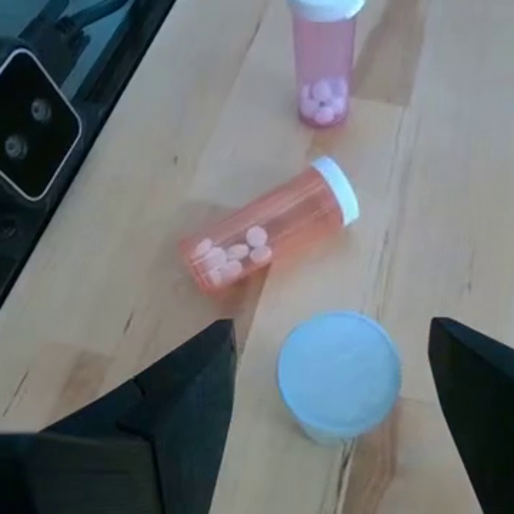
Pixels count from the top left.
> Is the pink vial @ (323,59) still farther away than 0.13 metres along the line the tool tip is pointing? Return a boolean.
False
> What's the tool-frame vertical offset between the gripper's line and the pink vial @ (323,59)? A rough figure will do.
0.06 metres up
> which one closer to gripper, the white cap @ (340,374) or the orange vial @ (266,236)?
The white cap
